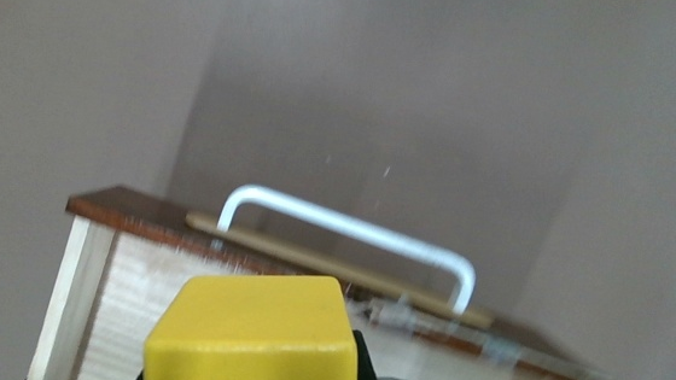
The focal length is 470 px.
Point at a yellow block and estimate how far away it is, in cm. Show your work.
Pixel: (250, 356)
Edges: (144, 373), (355, 373)
Size in pixels = 355 - 144 = 211 px
Real size ≈ 4.9 cm
Distance = focal length * real size / size in pixels = 470 * 4.9 / 211 = 10.9 cm
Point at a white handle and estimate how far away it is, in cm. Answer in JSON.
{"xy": [408, 247], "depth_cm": 29.3}
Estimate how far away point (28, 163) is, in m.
0.434
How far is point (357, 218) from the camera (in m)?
0.438
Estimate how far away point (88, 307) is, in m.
0.322
